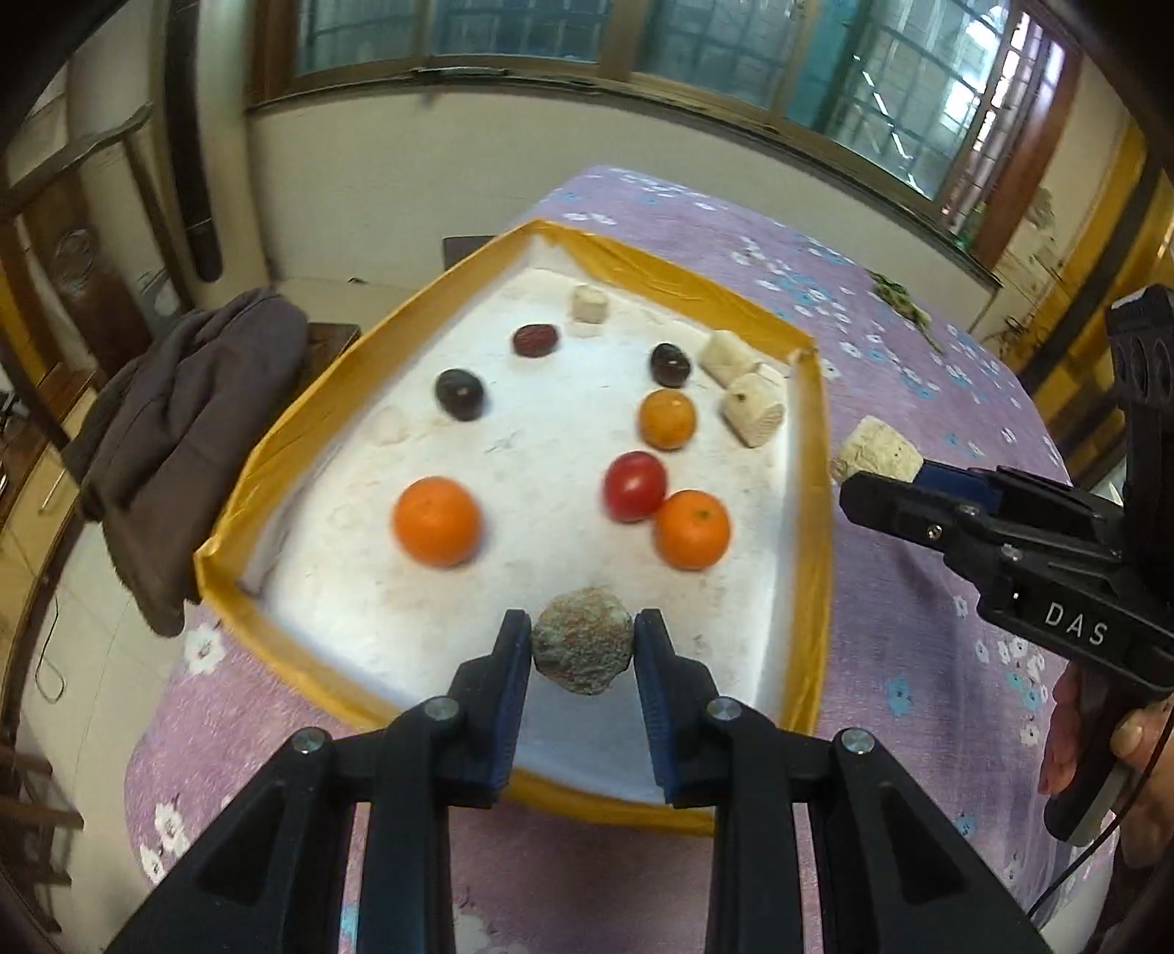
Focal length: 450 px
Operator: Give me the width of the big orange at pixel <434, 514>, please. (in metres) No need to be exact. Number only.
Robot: 0.03
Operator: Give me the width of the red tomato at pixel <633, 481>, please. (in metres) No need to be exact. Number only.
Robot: 0.03
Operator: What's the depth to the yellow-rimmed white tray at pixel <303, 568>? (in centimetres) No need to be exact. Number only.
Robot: 16
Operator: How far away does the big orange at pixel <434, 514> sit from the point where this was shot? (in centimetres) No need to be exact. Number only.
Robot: 16
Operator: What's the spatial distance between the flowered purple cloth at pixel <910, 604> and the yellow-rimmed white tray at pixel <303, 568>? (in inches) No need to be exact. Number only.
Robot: 13
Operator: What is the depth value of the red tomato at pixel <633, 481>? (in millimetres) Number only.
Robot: 189
